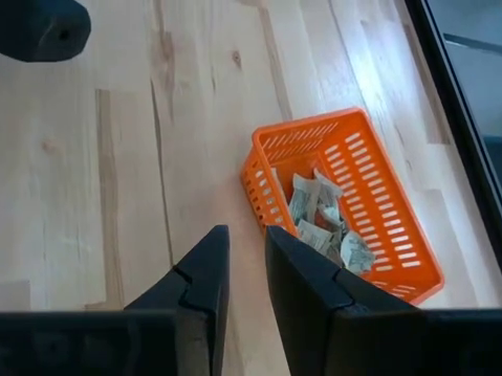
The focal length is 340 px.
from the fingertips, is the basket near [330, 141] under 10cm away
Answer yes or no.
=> No
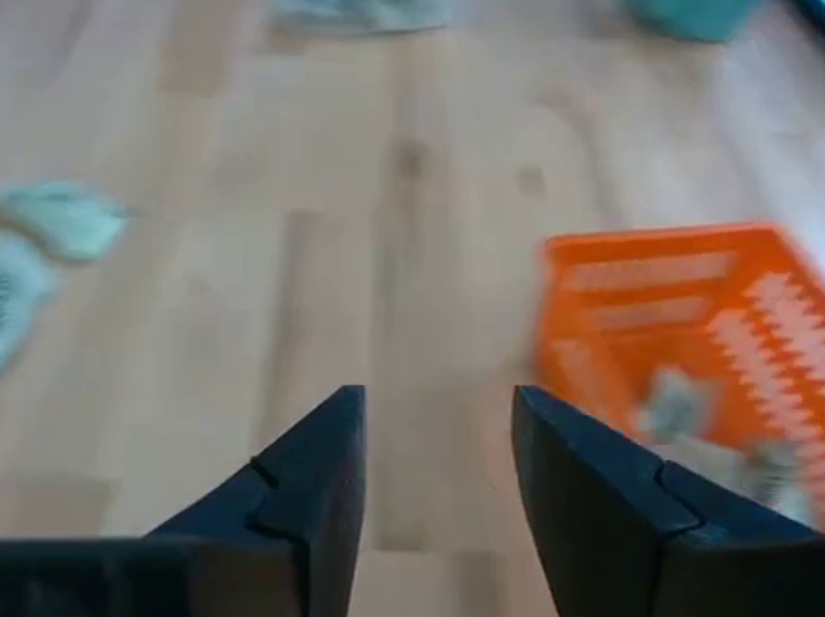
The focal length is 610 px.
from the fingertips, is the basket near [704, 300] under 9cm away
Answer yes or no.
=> No
